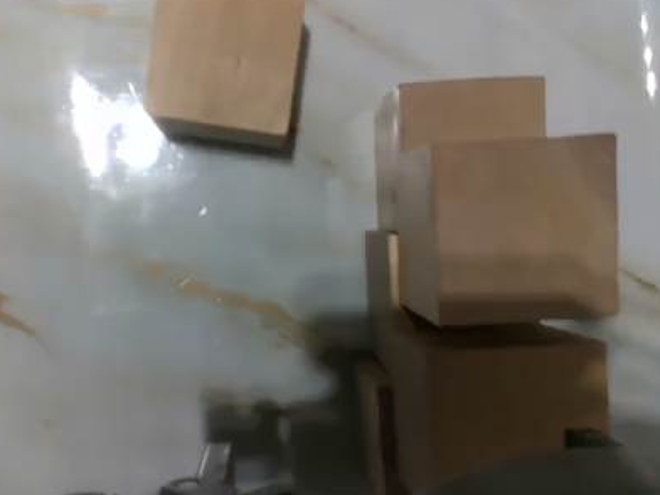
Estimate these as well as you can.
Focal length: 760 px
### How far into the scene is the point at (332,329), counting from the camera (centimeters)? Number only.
36.6

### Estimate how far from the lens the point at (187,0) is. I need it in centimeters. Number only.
29.2

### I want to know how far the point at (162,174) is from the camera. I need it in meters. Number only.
0.351

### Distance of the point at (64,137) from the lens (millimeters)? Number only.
343

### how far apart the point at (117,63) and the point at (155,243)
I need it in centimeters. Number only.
8.4

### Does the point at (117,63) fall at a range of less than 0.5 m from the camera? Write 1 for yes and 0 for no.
1

